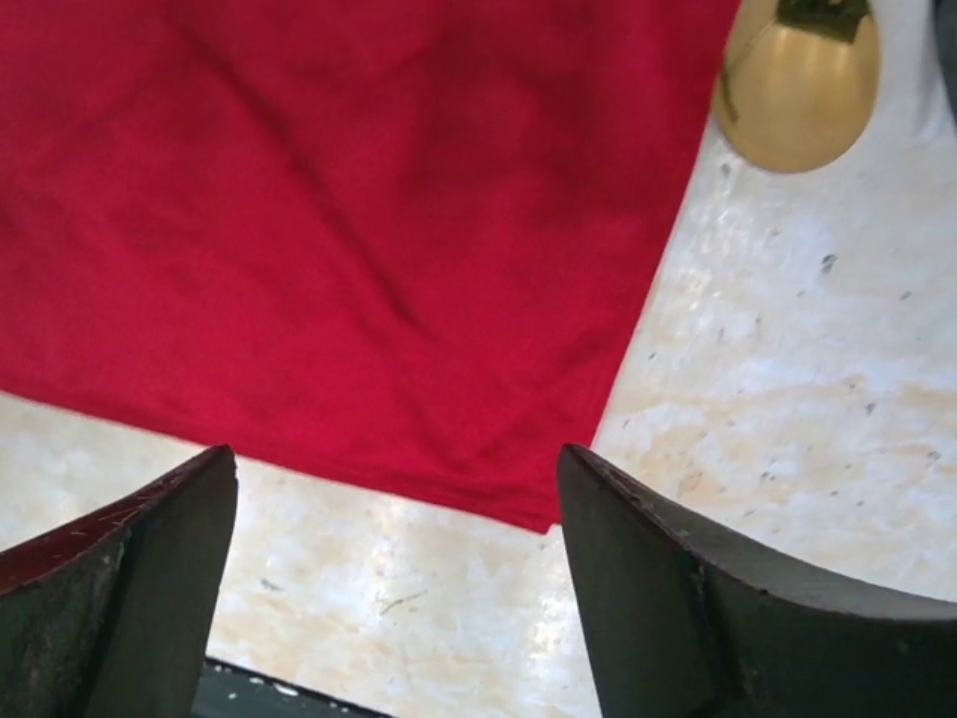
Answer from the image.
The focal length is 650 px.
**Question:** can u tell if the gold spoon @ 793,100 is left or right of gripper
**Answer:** Right

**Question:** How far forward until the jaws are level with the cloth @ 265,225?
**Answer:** ~10.7 centimetres

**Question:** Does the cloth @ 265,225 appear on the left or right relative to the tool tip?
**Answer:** Left

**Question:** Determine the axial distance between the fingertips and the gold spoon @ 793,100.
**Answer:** ~7.3 centimetres

